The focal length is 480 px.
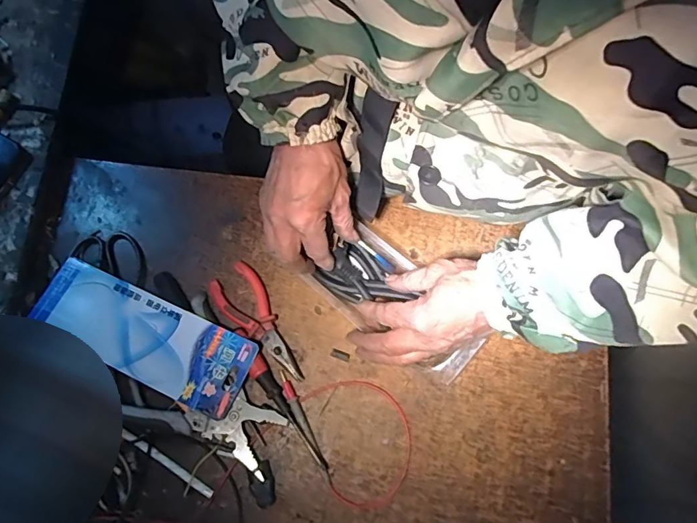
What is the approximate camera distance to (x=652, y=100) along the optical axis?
199 mm

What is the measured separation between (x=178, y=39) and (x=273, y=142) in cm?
108.5

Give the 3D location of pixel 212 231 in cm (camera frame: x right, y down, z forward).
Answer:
(-16.4, -3.6, 56.0)

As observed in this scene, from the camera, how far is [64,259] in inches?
21.32

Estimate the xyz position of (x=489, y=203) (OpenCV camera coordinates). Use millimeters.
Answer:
(118, -49, 419)

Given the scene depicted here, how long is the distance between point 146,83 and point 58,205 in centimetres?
81.2

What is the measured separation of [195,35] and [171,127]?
0.306 meters

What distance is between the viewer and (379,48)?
0.784ft

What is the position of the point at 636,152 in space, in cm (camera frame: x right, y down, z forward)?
(12.7, -4.8, 22.4)

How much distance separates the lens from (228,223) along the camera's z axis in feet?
1.839

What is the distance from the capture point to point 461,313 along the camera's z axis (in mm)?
424

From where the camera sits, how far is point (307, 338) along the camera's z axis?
526 millimetres

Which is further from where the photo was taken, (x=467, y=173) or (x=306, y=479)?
(x=306, y=479)

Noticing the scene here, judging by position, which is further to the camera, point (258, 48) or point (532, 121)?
point (258, 48)

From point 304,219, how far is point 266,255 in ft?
0.470

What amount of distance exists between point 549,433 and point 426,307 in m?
0.207

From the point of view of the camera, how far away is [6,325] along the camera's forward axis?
1.634 ft

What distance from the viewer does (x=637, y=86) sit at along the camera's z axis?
19.7cm

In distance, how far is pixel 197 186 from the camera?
0.572m

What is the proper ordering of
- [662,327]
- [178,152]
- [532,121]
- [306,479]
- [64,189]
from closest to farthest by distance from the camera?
[532,121], [662,327], [306,479], [64,189], [178,152]

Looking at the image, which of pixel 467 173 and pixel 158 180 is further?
pixel 158 180

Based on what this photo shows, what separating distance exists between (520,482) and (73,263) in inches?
21.06

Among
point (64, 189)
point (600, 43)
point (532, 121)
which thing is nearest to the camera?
point (600, 43)
